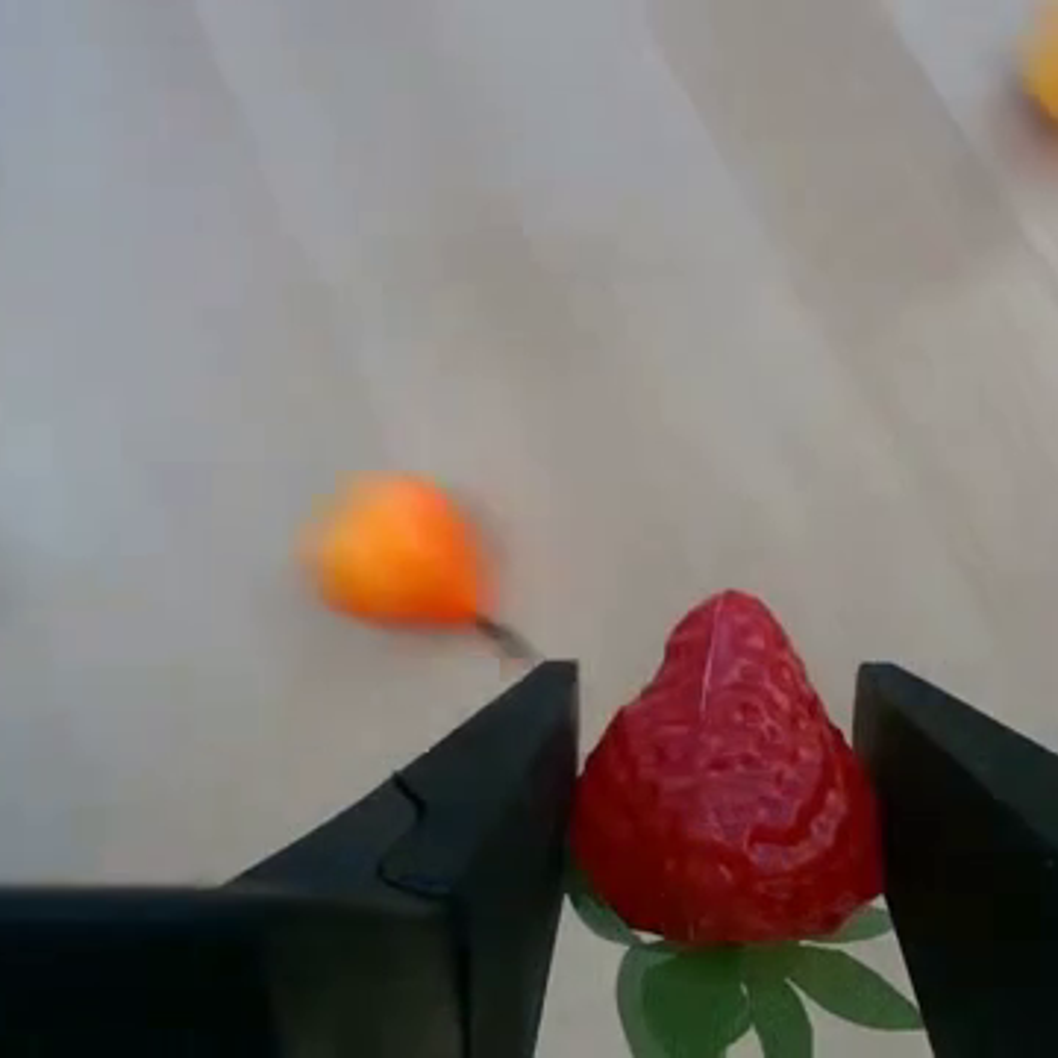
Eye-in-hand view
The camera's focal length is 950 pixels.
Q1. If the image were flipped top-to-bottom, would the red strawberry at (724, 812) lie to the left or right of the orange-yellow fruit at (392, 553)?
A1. right

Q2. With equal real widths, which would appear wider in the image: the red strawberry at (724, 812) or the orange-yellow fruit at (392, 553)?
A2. the red strawberry

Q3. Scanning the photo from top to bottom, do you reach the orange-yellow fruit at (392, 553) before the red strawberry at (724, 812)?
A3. yes

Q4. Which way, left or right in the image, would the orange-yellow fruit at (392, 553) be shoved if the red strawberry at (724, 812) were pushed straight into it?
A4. left

